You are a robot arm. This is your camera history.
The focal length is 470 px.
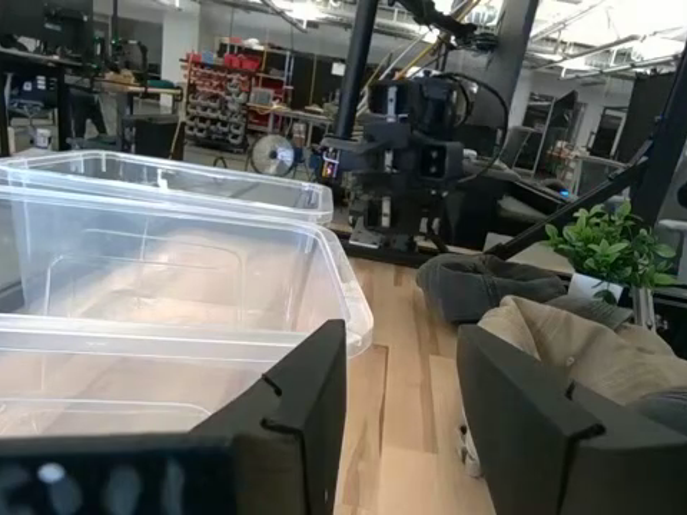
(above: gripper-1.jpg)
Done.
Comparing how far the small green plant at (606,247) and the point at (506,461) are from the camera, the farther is the small green plant at (606,247).
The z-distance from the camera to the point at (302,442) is 5.9 cm.
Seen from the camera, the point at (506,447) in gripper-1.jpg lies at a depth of 7.9 cm.
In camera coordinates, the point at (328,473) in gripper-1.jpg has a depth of 8.0 cm.
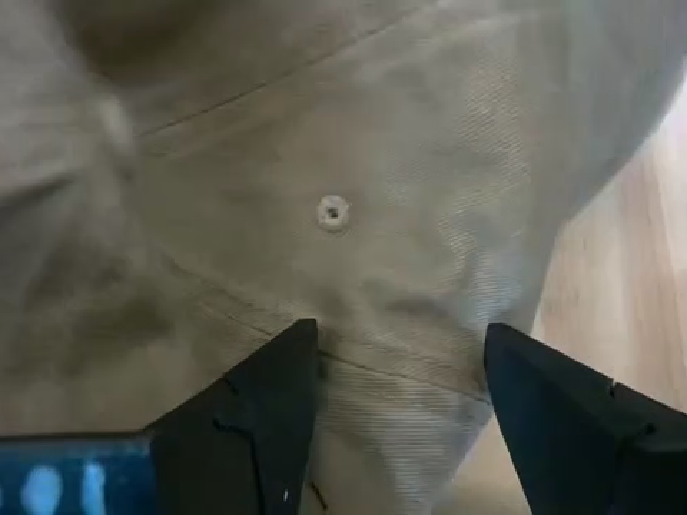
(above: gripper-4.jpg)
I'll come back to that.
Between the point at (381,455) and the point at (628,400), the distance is 5.9 cm.
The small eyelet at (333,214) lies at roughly 12.3 cm from the camera.
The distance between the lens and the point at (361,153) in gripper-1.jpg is 58.9 cm.
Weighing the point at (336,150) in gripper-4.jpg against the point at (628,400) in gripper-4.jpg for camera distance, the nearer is the point at (628,400) in gripper-4.jpg.
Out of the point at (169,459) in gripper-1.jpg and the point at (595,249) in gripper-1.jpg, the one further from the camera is the point at (595,249) in gripper-1.jpg.
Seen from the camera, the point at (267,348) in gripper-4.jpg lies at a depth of 8.8 cm.
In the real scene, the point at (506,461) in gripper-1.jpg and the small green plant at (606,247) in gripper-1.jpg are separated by 60.3 cm, point to point.
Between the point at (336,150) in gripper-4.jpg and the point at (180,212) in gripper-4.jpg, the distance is 5.3 cm.
